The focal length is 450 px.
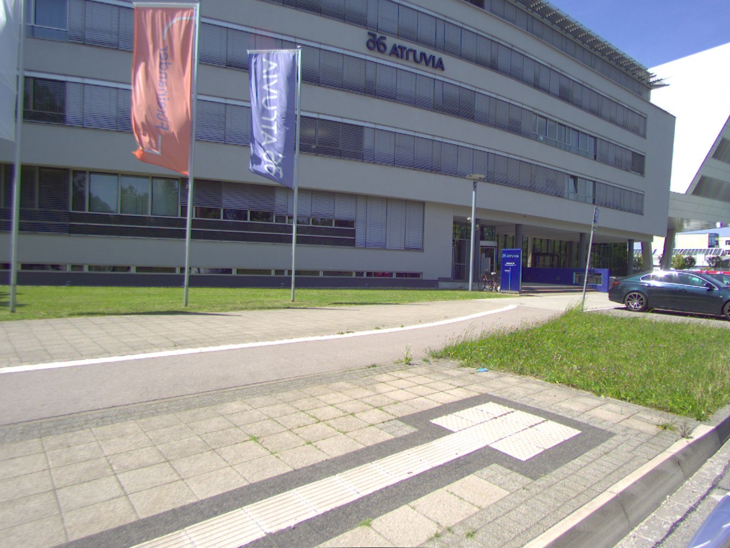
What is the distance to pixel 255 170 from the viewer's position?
12.4 meters

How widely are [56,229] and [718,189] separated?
204 ft

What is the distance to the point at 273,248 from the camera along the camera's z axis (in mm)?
21777

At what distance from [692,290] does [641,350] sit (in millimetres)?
8964

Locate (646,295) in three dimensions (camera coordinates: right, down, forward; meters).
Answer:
(9.46, 0.70, 14.95)

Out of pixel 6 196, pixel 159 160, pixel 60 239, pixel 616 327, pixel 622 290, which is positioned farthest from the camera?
pixel 6 196

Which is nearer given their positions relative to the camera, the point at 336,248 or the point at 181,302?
the point at 181,302

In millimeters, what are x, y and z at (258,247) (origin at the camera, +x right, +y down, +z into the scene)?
(-4993, -1199, 21546)

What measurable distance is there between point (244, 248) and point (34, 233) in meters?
8.28

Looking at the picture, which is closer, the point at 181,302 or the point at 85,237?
the point at 181,302

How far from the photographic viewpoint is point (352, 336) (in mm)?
7553

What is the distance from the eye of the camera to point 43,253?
62.2 feet

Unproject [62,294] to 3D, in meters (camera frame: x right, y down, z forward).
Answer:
(-8.46, 0.56, 12.94)

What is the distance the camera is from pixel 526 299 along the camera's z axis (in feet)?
56.1

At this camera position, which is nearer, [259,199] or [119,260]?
[119,260]

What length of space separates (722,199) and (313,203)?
176 feet

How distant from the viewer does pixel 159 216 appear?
2021cm

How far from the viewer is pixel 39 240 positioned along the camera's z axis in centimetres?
1893

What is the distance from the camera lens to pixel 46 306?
32.6 ft

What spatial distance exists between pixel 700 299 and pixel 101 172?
2317 centimetres

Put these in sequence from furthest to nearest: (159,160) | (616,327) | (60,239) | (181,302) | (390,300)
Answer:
(60,239), (390,300), (181,302), (159,160), (616,327)

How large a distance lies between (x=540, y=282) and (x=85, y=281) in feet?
78.1

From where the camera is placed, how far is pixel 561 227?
110ft
